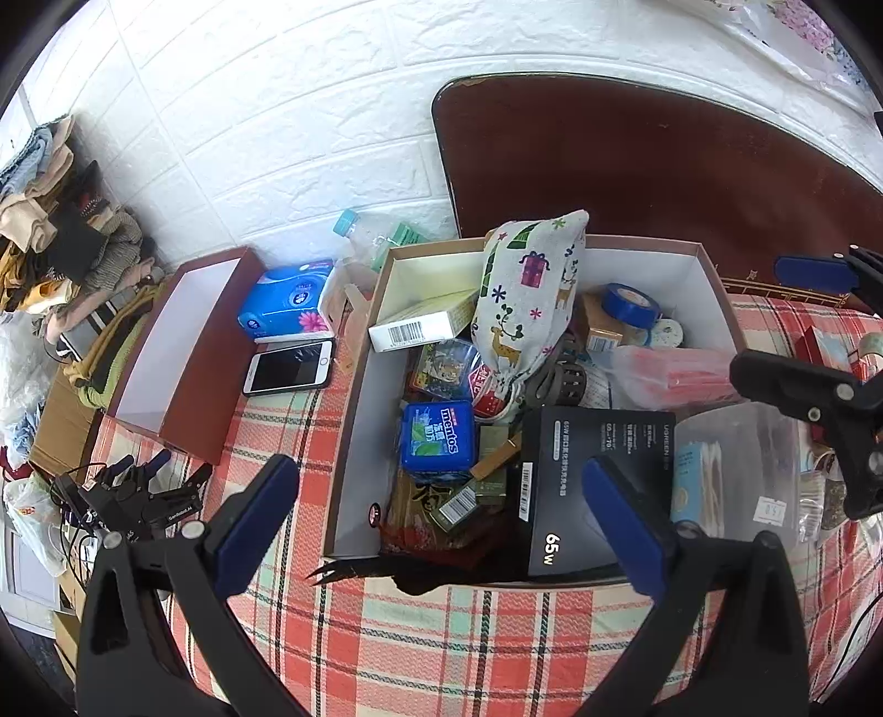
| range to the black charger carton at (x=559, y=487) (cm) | 17 |
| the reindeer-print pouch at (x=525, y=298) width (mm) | 70 |
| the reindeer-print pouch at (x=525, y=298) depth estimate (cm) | 22 |
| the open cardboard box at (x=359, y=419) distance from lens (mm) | 236 |
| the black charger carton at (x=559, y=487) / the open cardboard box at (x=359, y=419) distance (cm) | 14 |
